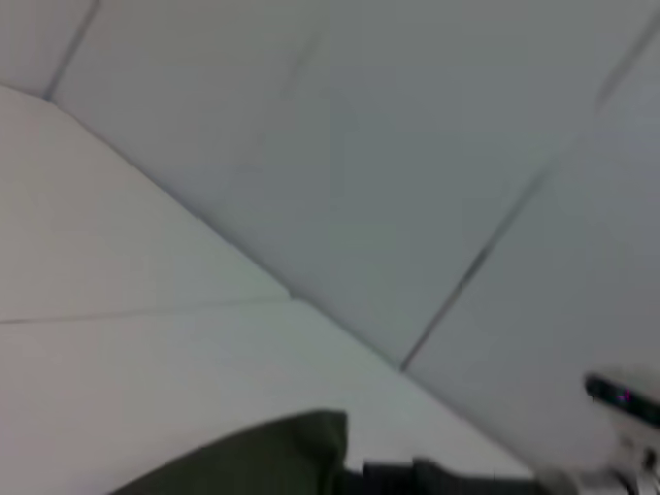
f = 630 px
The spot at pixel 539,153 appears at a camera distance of 77 centimeters.
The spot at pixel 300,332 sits 77 centimeters from the camera.
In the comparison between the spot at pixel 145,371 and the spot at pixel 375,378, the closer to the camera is the spot at pixel 145,371.
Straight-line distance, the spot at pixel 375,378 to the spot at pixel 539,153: 34 centimeters.
